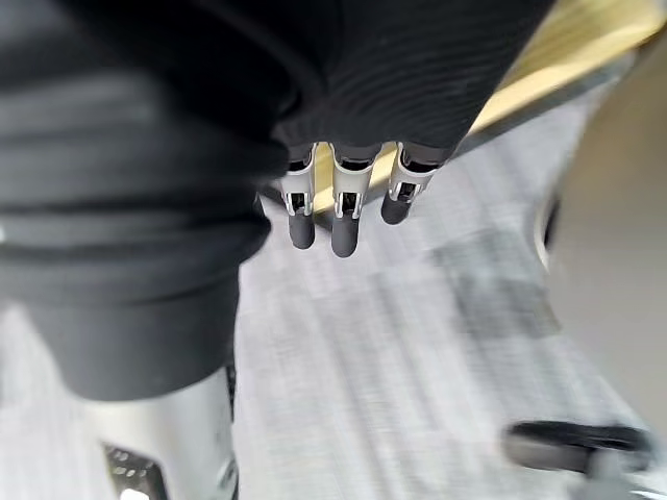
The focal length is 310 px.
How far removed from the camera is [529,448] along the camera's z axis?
47.1cm

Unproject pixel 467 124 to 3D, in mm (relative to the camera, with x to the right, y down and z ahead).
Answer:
(37, -36, 81)

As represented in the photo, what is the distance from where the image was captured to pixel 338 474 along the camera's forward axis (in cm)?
59.4

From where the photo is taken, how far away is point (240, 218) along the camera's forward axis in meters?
0.055

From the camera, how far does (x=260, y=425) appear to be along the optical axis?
67.9 cm

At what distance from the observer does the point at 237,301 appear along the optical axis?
6.4 centimetres

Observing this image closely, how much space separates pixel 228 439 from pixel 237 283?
3.3 centimetres

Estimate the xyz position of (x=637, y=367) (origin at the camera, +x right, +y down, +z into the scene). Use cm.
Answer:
(18.8, 6.2, 18.6)

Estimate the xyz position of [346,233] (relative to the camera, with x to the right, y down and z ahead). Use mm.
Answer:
(12, -16, 170)

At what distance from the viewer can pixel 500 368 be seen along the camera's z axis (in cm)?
50.1

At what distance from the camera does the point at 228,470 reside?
0.066 metres

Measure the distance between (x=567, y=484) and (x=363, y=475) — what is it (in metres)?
0.316

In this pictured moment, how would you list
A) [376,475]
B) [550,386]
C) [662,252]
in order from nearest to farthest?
[662,252], [550,386], [376,475]

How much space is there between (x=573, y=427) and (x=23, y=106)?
2.071 ft

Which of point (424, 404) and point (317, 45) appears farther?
point (424, 404)

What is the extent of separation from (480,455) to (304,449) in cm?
32.2

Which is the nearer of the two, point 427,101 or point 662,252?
point 427,101

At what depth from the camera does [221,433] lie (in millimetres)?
63

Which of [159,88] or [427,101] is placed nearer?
[159,88]

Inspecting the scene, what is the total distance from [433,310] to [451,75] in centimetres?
52.8

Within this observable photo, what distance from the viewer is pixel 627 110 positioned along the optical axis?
17.8 centimetres

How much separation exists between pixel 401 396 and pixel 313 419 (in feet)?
0.619

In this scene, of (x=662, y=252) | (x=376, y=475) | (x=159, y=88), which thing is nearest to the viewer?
(x=159, y=88)
